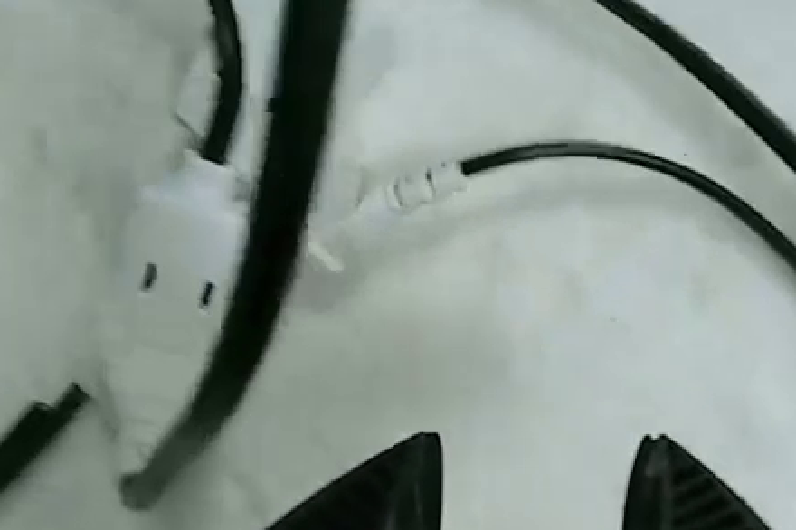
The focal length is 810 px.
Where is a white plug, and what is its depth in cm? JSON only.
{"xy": [185, 232], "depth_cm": 18.0}
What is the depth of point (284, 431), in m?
0.201
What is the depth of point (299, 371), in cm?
19.9
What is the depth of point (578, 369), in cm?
18.9
